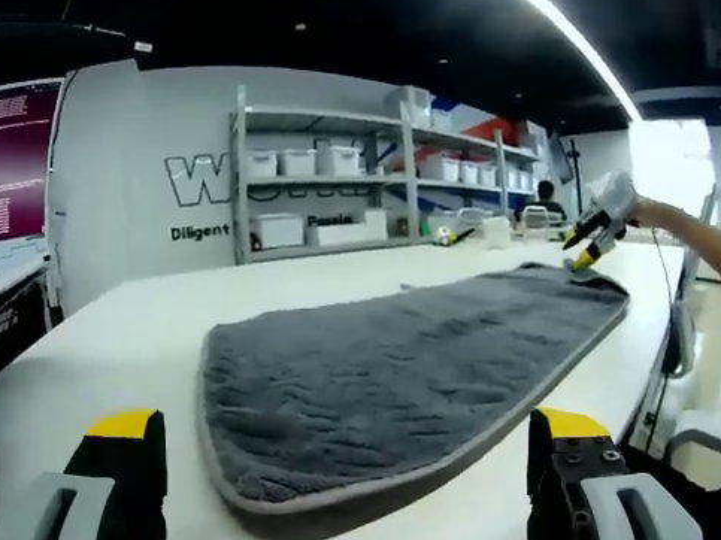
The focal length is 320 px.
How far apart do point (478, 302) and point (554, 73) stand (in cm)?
429.1

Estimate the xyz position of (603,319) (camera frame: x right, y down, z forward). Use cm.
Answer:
(30.1, 5.9, 30.3)

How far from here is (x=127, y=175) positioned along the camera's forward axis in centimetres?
206.6

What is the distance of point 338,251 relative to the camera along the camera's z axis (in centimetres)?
270.6

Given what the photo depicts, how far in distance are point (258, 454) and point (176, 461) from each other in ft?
0.174

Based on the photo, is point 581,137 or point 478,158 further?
point 581,137

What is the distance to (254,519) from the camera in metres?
0.104

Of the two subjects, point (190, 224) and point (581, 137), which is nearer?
point (190, 224)

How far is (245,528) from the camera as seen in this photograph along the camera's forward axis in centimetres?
9.8

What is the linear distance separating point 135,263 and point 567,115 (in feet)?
21.014

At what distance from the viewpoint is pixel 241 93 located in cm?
196.3

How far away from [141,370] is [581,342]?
445 millimetres

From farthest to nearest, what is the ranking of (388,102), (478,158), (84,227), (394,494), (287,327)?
(478,158)
(388,102)
(84,227)
(287,327)
(394,494)

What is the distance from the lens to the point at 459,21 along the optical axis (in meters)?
2.160

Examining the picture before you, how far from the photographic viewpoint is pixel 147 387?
0.221 metres

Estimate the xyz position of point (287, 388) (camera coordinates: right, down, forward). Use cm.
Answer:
(-5.4, 8.9, 22.3)

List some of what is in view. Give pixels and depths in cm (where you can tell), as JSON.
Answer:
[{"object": "grey metal shelving rack", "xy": [354, 188]}, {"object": "white wall", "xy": [130, 202], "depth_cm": 211.3}, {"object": "long white table", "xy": [130, 324], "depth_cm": 40.8}]

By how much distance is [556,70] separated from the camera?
2848mm
